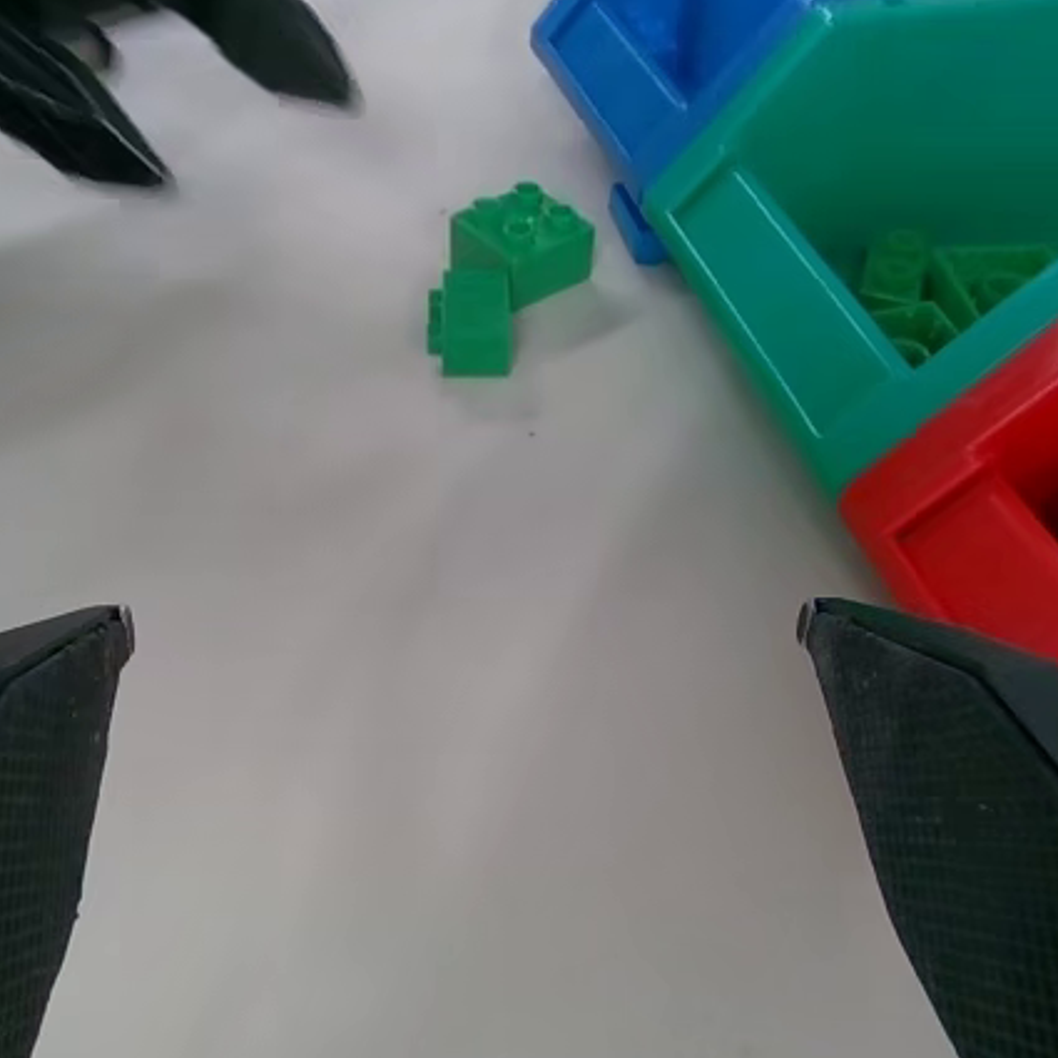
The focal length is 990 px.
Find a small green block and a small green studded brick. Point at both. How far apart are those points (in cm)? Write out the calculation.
Small green block: at (524, 232), depth ~ 30.1 cm
Small green studded brick: at (469, 309), depth ~ 28.5 cm
Gap in the image plane ~ 3.3 cm
Depth gap = 30.1 - 28.5 = 1.6 cm
Straight-line distance = sqrt(gap in the image plane**2 + depth gap**2) = sqrt(3.3**2 + 1.6**2) = 3.7 cm
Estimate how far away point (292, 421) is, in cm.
28.3
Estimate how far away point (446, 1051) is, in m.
0.173
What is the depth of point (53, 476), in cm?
26.9
